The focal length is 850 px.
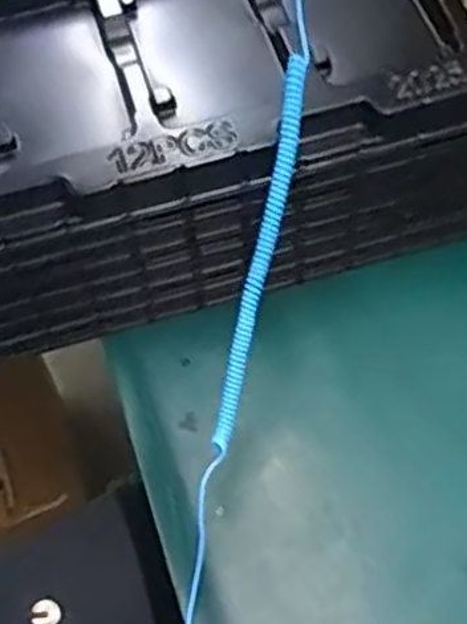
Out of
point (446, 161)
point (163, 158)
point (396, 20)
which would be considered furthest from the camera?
point (396, 20)

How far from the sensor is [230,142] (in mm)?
412

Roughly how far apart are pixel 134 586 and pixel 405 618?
213 millimetres

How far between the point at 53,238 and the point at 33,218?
0.014 m

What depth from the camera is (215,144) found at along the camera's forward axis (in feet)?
1.347

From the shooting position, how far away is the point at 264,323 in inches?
18.75

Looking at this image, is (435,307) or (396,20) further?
(396,20)

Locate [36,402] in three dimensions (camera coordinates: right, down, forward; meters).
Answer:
(-0.251, 0.116, 1.068)

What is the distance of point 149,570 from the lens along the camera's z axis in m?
0.553

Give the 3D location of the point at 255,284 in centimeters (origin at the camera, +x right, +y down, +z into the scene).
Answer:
(1.0, -1.3, 40.9)

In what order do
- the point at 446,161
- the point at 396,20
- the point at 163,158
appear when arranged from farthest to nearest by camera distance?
the point at 396,20, the point at 446,161, the point at 163,158

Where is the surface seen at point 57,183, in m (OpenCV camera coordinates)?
(-0.084, -0.060, 0.406)

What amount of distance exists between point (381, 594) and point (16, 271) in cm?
23.9

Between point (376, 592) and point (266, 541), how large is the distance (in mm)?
60

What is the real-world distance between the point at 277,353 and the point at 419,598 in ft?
0.487

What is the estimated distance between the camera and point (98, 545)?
1.812ft

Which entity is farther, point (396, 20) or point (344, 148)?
point (396, 20)

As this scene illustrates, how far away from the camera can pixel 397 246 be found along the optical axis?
50.2 centimetres

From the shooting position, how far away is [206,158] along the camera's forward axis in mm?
406

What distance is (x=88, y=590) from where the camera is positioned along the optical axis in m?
0.542

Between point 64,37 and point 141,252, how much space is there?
145 millimetres

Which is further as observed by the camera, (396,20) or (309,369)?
(396,20)

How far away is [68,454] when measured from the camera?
1.073m
